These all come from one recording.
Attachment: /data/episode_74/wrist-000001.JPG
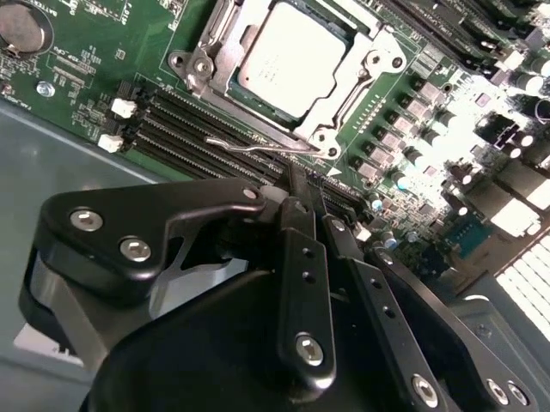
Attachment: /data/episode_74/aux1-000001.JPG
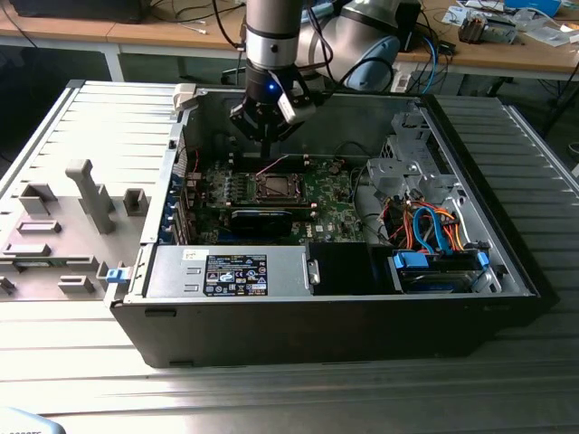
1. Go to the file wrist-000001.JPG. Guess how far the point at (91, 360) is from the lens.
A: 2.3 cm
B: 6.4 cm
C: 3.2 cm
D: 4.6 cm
B: 6.4 cm
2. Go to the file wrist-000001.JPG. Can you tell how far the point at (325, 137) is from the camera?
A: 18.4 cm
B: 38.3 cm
A: 18.4 cm
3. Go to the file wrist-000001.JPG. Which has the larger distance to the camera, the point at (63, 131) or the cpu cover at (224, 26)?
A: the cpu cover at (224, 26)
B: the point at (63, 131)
B: the point at (63, 131)
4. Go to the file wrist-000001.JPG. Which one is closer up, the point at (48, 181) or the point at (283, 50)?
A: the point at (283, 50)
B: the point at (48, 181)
A: the point at (283, 50)
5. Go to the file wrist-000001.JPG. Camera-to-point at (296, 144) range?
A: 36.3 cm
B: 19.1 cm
B: 19.1 cm
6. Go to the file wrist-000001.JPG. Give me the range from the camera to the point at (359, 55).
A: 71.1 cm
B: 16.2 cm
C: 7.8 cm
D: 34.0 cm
B: 16.2 cm
